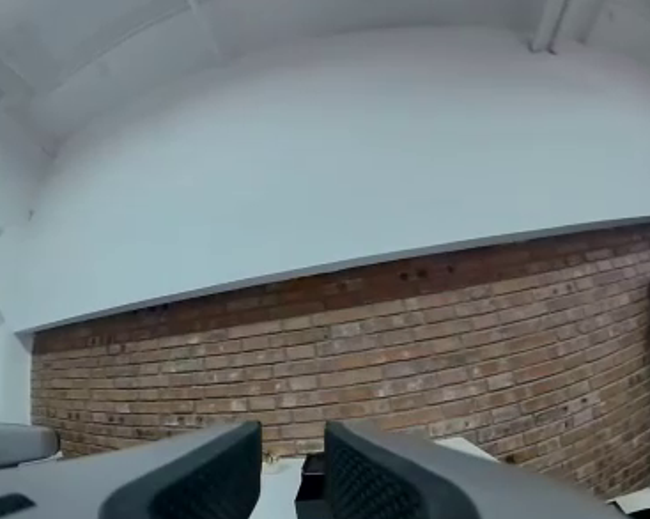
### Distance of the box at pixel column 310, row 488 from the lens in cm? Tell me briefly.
Roughly 46.5 centimetres from the viewpoint.

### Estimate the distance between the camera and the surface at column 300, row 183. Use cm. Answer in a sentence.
The camera is 109.0 centimetres from the surface at column 300, row 183.

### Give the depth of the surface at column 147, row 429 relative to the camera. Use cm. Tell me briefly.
It's 87.1 centimetres away.

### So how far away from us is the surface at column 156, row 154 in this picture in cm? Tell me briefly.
Maybe 131.3 centimetres.

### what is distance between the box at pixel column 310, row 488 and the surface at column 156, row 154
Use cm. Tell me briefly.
Somewhere around 167.2 centimetres.

